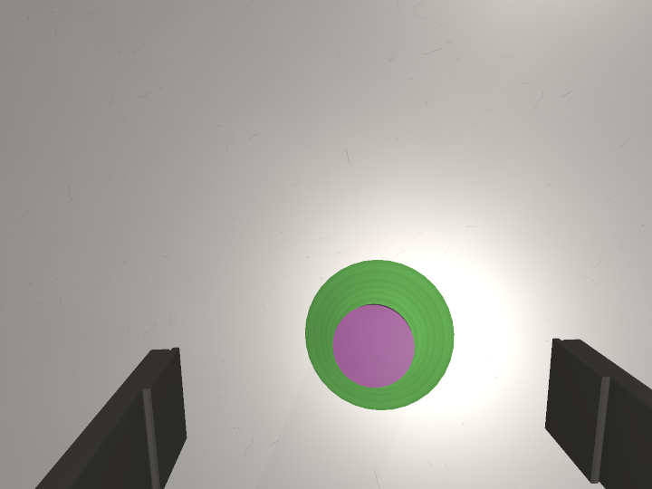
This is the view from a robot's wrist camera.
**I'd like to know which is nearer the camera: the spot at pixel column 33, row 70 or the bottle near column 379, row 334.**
the bottle near column 379, row 334

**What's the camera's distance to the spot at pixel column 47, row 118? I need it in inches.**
14.9 inches

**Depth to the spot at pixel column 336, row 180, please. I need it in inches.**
13.3 inches

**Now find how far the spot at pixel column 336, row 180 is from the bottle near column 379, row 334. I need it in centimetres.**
18.7 centimetres

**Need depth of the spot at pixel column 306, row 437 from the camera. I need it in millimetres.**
323 millimetres

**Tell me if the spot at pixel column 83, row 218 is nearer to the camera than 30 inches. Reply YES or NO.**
YES

